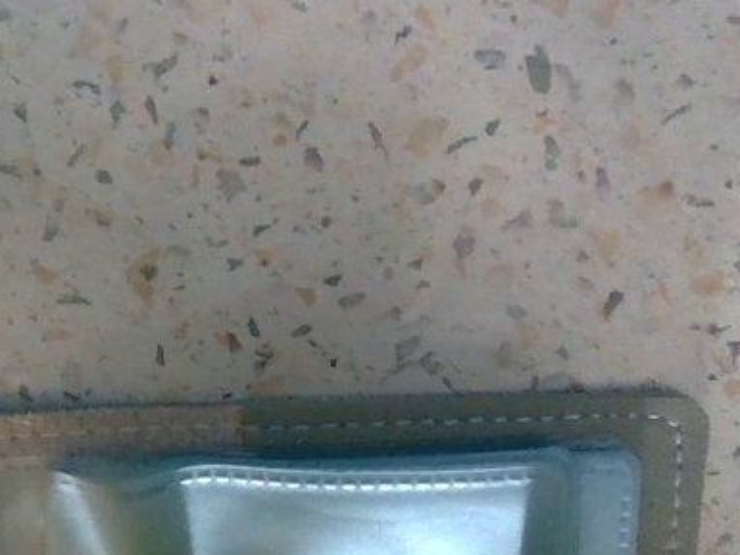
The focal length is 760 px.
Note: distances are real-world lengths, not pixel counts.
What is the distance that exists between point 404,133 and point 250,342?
0.101ft

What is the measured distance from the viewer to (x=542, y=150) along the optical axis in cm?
9.1

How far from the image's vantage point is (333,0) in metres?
0.086

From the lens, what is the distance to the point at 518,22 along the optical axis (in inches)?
3.48

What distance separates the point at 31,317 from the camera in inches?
3.47

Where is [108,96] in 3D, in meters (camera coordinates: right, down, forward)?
(-0.030, -0.020, 0.085)

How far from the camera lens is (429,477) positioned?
8.8cm

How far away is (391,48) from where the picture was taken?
0.088m

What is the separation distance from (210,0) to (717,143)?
6.2 cm

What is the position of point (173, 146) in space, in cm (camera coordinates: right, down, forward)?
(-2.3, -1.5, 8.7)

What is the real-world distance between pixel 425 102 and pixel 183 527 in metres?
0.058

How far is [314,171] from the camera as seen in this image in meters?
0.089

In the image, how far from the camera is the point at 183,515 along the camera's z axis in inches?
3.42

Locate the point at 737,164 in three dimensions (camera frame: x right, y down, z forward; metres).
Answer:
(0.044, -0.014, 0.093)

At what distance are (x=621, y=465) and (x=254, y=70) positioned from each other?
0.221ft

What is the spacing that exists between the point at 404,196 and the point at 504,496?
1.49 inches

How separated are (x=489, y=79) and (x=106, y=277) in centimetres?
5.0

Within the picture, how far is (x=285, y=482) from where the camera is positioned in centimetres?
8.7
